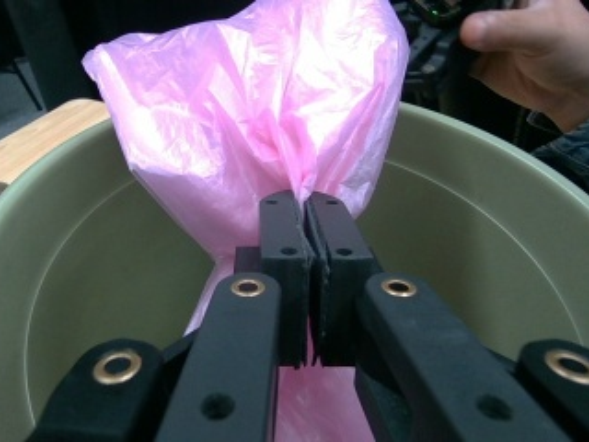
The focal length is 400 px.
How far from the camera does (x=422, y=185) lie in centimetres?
22.0

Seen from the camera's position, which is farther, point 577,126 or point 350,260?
point 577,126

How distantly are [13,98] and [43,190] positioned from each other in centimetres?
232.0

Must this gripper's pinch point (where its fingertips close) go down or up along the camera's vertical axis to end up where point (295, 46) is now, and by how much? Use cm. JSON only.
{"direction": "up", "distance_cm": 6.7}

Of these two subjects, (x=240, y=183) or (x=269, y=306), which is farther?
(x=240, y=183)

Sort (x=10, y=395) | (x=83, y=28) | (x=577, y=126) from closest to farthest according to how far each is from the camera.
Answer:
1. (x=10, y=395)
2. (x=577, y=126)
3. (x=83, y=28)

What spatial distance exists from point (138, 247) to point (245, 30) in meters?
0.11

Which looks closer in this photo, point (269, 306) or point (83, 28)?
point (269, 306)

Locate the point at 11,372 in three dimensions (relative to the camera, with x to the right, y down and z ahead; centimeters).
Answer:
(-8.5, 4.6, 11.3)

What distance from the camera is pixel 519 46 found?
0.830 feet

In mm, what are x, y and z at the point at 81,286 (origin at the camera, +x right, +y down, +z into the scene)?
(-90, 28, 163)

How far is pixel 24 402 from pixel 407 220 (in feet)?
0.63

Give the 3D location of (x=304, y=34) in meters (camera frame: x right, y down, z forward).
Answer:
(0.003, -0.065, 0.140)

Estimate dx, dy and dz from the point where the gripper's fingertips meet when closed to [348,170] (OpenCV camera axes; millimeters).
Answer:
(15, -24, 15)

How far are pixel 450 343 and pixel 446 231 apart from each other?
0.17m

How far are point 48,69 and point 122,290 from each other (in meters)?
1.46

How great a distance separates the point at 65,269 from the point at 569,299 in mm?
200

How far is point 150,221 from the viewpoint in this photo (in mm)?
197

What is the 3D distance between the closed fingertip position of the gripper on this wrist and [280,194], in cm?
1.7

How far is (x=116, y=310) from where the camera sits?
0.600ft

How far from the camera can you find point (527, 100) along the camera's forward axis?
0.30 meters

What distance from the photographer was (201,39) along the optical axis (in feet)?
0.46

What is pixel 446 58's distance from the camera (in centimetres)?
26.1

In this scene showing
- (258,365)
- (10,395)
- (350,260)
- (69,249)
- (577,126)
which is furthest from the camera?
(577,126)

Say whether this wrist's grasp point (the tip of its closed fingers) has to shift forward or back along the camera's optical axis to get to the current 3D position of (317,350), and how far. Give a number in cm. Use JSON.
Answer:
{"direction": "back", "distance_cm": 2.3}

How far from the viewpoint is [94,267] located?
6.72 inches

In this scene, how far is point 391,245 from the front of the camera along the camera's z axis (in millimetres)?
238
